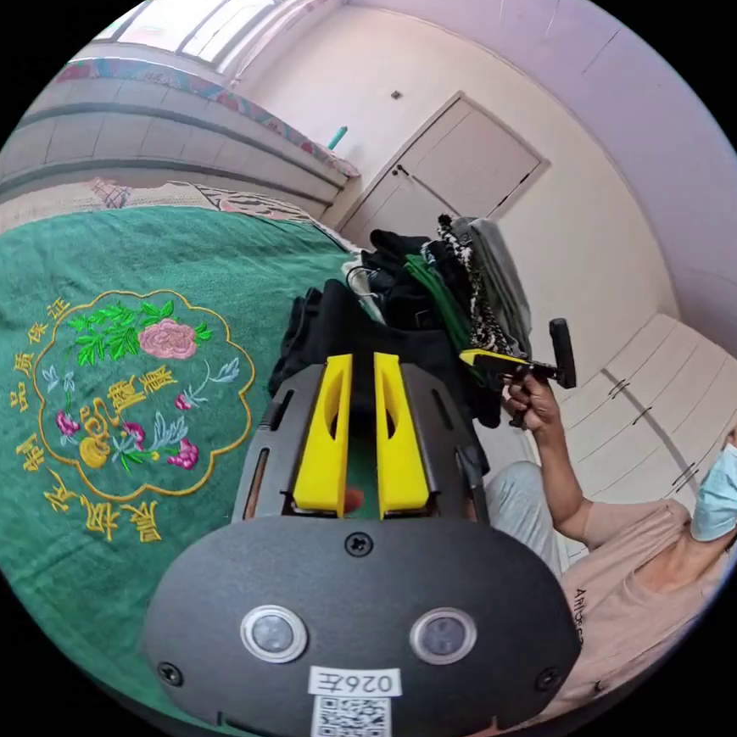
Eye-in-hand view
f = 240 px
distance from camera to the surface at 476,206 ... 191.7 centimetres
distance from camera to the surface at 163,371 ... 21.3 centimetres
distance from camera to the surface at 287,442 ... 7.7 centimetres
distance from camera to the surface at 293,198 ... 168.0 centimetres
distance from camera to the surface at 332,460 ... 7.3 centimetres
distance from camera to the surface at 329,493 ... 6.5 centimetres
